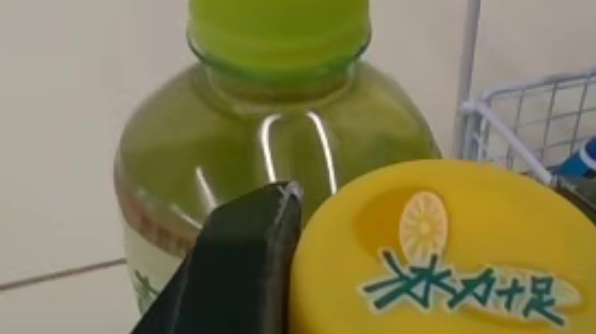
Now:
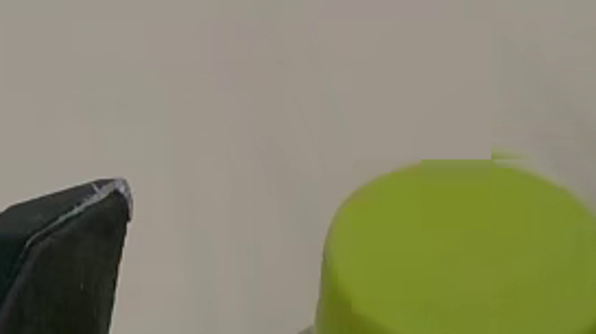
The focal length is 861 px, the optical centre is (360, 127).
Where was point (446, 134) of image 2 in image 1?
hidden
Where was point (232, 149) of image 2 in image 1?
[157, 55]
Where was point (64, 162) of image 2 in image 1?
[9, 71]
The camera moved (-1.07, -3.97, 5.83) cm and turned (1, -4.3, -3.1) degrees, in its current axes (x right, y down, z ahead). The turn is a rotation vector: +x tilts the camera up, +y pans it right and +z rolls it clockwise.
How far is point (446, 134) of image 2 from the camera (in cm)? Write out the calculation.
Same point in image 1: hidden, so can't triangulate
Depth by eye ~ 36.2 cm
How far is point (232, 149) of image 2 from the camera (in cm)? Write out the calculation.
Same point in image 1: (157, 55)
Lens distortion: small
With the camera's turn undone = (157, 55) rotated by (-1, 4.3, 3.1) degrees = (228, 62)
Shift in y = 62 - 149 = -87 px
Pixels from centre = 62 - 127 = -65 px
Depth = (focal length * move down - pixels from centre * move ahead) / shift = (861 * (-3.97) - (-65) * 5.83) / (-87) = (-3418.17 - (-378.95)) / (-87) = -3039.22 / (-87) = 34.9 cm
